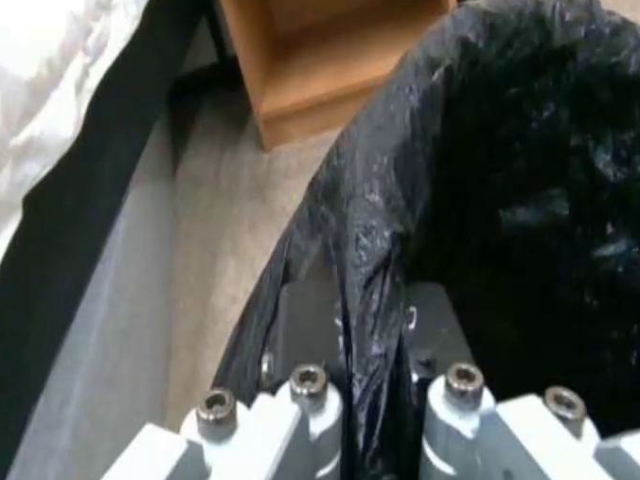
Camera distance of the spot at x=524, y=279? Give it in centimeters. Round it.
Around 20cm

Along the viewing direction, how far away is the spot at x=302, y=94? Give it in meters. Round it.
Around 0.94m

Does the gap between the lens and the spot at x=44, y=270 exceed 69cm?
No

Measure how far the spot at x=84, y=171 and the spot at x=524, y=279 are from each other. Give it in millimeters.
Around 485mm

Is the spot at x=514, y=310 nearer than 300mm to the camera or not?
Yes

